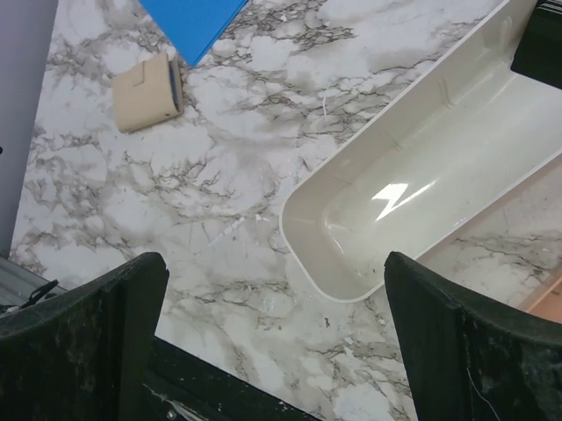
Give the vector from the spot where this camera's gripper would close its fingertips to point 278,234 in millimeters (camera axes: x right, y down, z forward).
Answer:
(1, 6, 253)

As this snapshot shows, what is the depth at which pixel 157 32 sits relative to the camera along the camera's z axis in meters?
0.519

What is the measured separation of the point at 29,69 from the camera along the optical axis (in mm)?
664

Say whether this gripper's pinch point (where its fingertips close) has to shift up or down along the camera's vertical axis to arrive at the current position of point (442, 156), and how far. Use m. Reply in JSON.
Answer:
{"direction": "up", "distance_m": 0.067}

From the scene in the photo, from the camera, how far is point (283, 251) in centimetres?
39.9

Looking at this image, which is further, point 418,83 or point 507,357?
point 418,83

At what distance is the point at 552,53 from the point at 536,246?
144 millimetres

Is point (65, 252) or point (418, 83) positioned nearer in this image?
point (418, 83)

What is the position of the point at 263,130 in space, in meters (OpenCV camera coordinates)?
(-0.019, -0.088, 0.422)

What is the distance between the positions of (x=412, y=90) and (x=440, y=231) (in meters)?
0.125

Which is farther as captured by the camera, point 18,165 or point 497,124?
point 18,165

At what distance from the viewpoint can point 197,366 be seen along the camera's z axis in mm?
442

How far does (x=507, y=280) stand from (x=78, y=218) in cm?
55.6

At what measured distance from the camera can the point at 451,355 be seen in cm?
8.8

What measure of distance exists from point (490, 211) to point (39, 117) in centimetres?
68.8

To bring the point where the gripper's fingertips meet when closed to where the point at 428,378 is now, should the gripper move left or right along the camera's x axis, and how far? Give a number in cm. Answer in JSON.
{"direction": "right", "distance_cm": 4.3}

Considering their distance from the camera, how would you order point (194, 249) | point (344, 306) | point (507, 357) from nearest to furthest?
1. point (507, 357)
2. point (344, 306)
3. point (194, 249)

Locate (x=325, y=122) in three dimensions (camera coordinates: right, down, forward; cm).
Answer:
(4.5, -8.9, 38.7)

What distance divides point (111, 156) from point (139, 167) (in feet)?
0.198

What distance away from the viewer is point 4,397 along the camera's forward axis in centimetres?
6.7

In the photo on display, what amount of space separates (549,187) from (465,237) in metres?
0.072

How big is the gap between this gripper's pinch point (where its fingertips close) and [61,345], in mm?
81

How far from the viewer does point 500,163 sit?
30.6 cm

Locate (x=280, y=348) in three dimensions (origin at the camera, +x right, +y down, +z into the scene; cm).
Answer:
(0.0, 14.3, 39.1)

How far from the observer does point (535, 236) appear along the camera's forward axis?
0.291 m

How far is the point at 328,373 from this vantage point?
1.194 ft

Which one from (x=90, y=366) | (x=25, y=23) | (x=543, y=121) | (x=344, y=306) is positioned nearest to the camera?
(x=90, y=366)
